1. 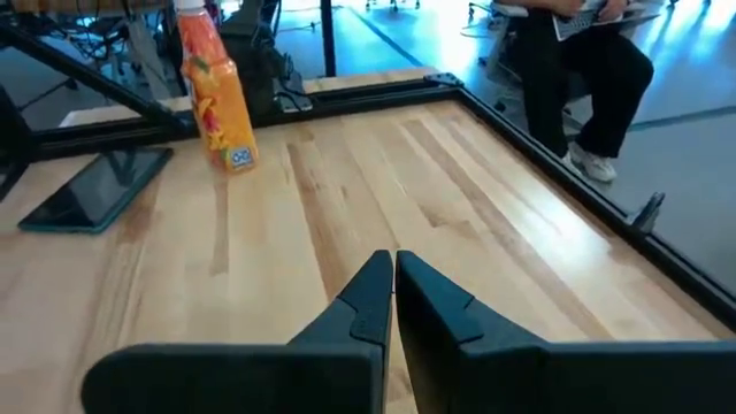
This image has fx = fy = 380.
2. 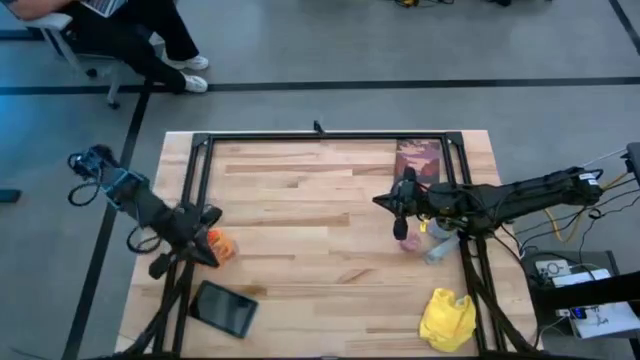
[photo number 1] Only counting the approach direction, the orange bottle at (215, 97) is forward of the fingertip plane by 15.7 inches.
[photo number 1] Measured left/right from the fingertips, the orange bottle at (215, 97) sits 8.0 inches left.
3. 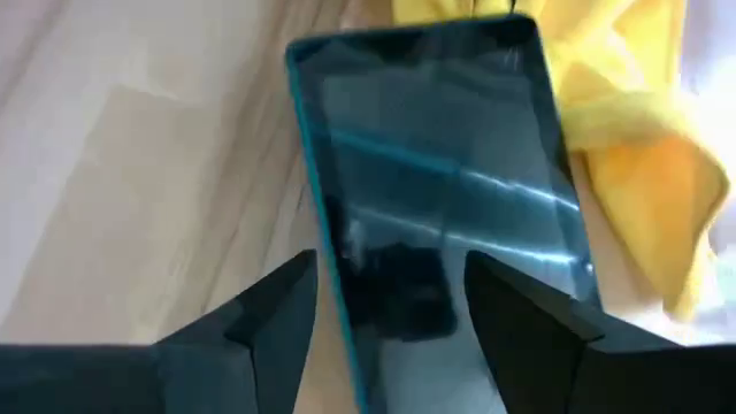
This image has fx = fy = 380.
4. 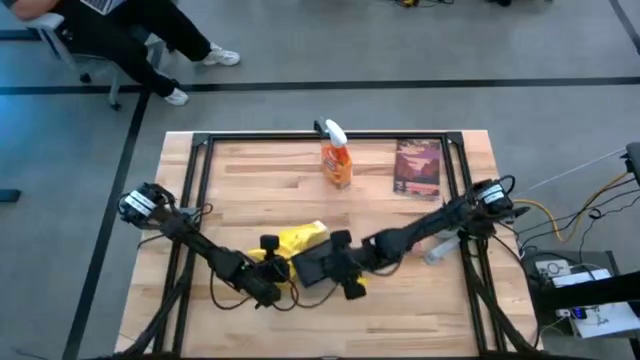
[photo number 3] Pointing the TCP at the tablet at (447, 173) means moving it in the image up.
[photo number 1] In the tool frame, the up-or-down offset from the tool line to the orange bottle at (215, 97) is 0.8 inches up.
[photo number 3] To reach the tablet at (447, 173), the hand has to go right.
